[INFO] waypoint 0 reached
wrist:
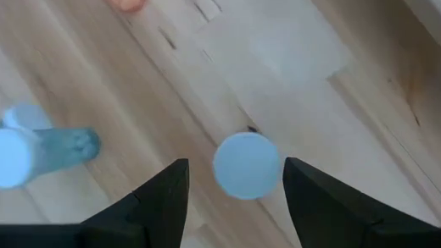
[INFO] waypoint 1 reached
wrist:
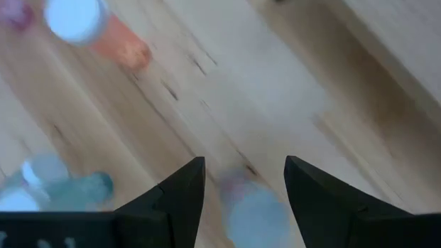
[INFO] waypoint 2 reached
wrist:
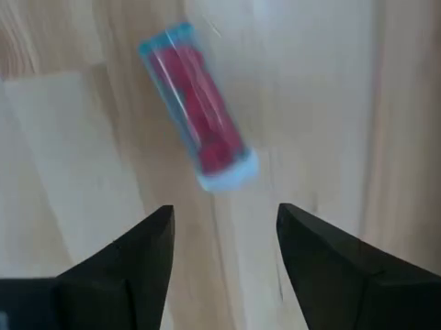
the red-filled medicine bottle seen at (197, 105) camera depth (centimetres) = 12.3
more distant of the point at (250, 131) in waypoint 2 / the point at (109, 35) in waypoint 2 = point at (250, 131) in waypoint 2
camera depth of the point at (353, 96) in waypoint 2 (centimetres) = 13.8
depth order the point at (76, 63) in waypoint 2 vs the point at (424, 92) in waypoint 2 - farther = point at (424, 92) in waypoint 2
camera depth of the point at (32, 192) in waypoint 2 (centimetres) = 13.6
